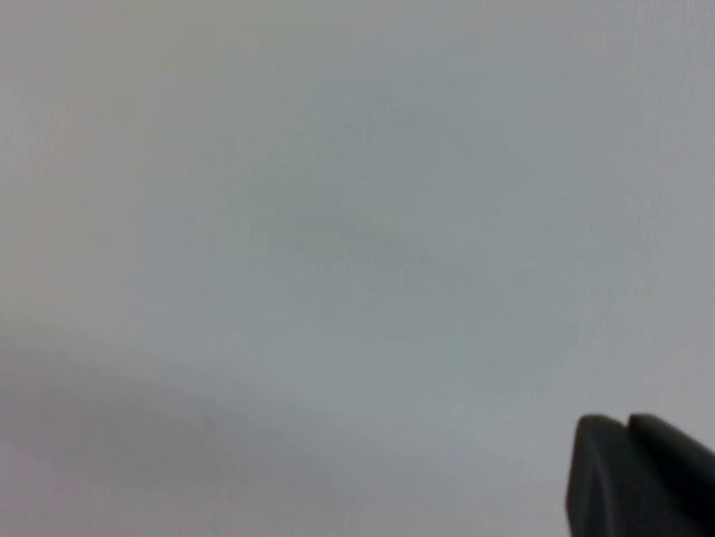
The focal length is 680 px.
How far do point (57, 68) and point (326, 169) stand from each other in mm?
132

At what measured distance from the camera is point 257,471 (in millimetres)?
364

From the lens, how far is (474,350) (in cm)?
33.6

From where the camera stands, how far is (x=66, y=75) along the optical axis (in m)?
0.315

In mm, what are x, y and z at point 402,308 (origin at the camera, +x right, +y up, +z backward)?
(23, -12, -333)

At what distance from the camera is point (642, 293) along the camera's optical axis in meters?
0.323

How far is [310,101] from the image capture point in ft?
1.020

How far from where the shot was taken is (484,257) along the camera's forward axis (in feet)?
1.060

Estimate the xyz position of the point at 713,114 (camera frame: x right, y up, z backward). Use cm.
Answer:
(15.6, 7.4, -29.9)

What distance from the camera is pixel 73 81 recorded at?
1.035ft

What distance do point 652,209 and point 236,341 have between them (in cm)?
21.0

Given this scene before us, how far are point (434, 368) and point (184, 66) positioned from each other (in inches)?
7.33

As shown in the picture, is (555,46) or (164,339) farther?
(164,339)

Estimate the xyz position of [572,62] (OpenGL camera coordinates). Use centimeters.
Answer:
(9.5, 9.7, -29.8)

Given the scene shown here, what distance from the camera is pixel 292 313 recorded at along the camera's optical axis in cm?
33.9

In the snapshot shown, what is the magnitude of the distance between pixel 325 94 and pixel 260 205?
0.060 metres

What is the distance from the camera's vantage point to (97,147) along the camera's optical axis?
322 millimetres

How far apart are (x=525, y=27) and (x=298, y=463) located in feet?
0.789

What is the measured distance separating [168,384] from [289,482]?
8.3 centimetres
